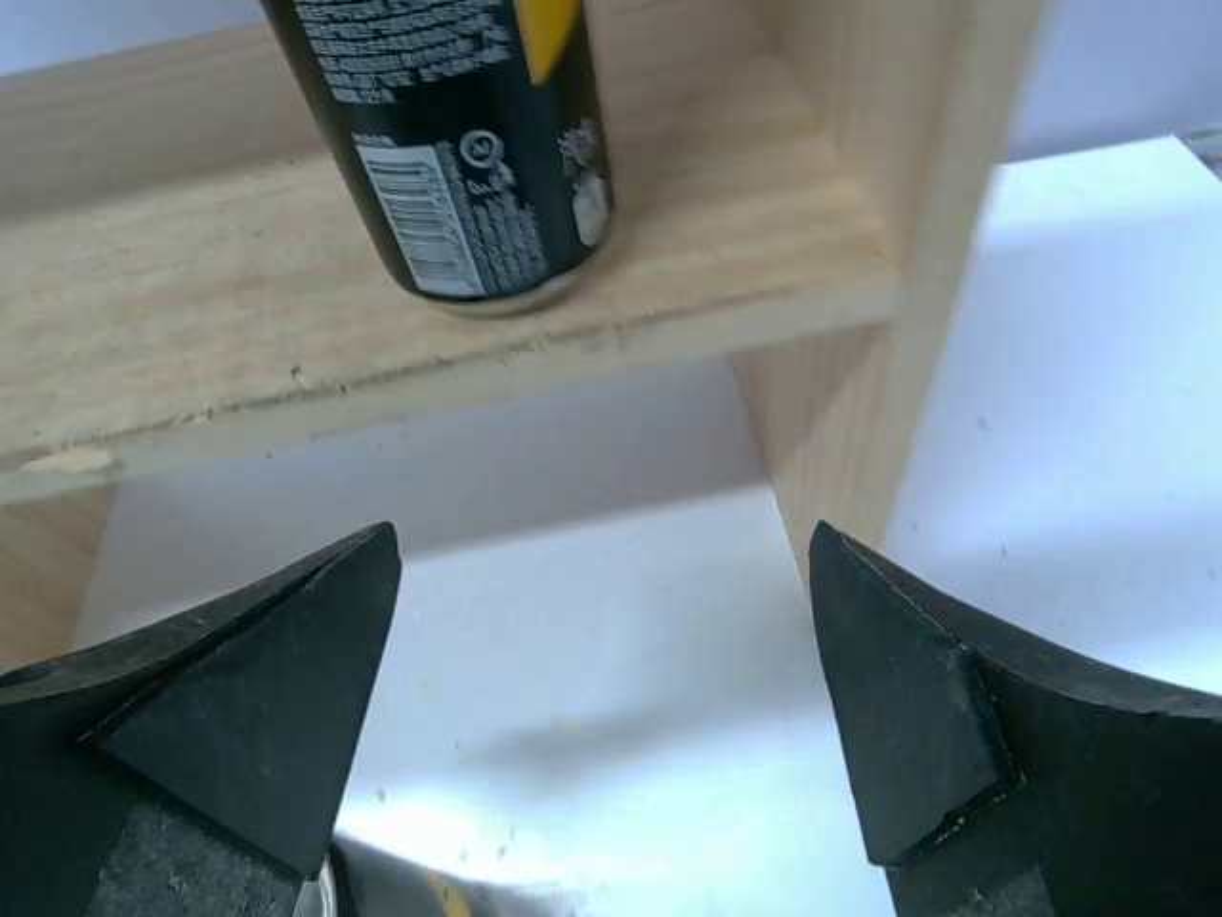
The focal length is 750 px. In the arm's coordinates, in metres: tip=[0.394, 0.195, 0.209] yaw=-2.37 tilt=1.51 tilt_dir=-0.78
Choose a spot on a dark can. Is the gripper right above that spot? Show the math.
Dark can: at (455, 106)
Where the gripper would land: (694, 780)
Error right in the image ≈ -0.013 m
Error up in the image ≈ 0.049 m
Image right, in the arm's axes = (cos(yaw), sin(yaw)) = (cos(-2.37), sin(-2.37)) = (-0.717, -0.697)
Image up, in the arm's axes = (-sin(yaw), cos(yaw)) = (0.697, -0.717)
Move = error right × image right + error up × image up = -0.013 × (-0.717, -0.697) + 0.049 × (0.697, -0.717) = (0.043, -0.026) m
Goal = tip + move = (0.394, 0.195) + (0.043, -0.026) = (0.437, 0.169) m
Distance to move = √(0.043² + (-0.026)²) = 0.050 m
Lined up (within 0.02 m)? 0.050 ≥ 0.02, so no
